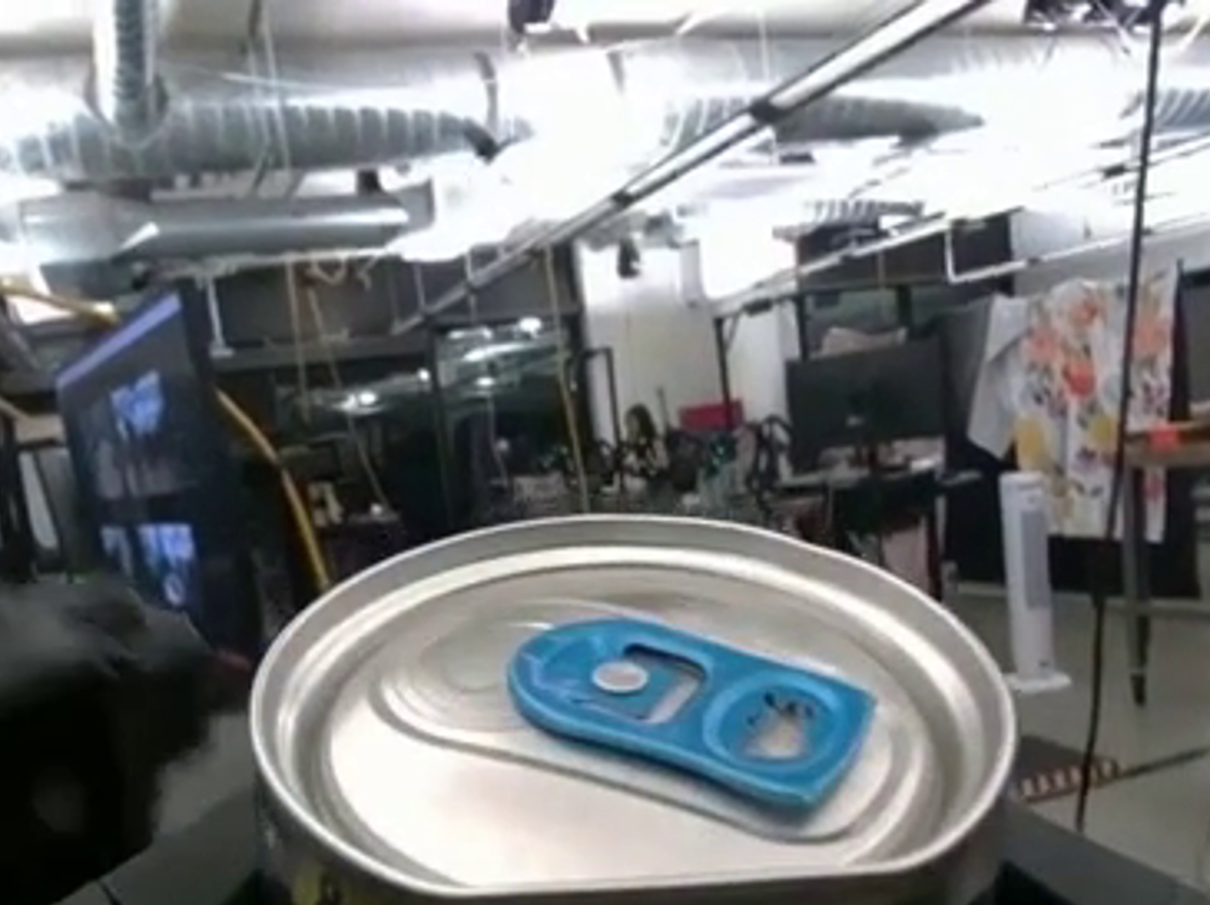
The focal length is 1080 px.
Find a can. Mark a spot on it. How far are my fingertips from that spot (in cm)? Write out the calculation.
Where the fingertips would meet: at (611, 786), depth ≈ 10.9 cm
Can: at (634, 827), depth ≈ 7.0 cm
Ahead = object depth − fingertip depth = 7.0 − 10.9 = -3.9 cm
Right of the fingertips ≈ -0.2 cm
Down from the fingertips ≈ -0.4 cm
Total distance = √(ahead² + right² + down²) = √((-3.9)² + (-0.2)² + (-0.4)²) = 3.9 cm
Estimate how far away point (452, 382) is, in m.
5.444
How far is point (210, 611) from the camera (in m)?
1.183
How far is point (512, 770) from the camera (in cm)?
7.5
